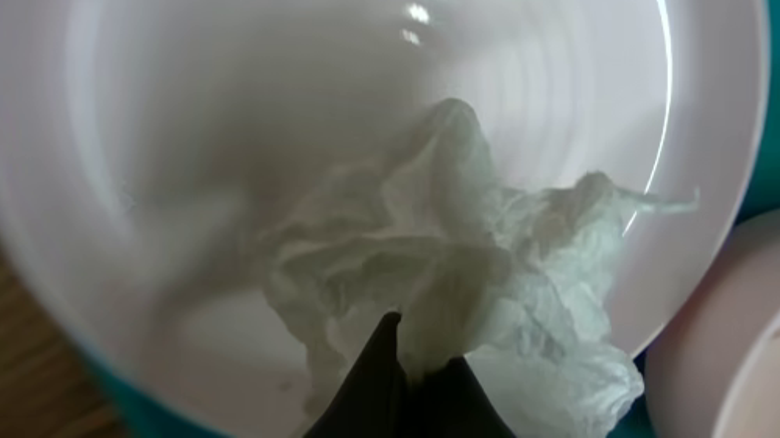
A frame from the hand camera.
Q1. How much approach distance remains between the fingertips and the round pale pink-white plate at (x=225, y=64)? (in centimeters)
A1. roughly 5.2 centimeters

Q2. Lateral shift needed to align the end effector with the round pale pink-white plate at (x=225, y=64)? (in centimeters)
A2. left by 4.6 centimeters

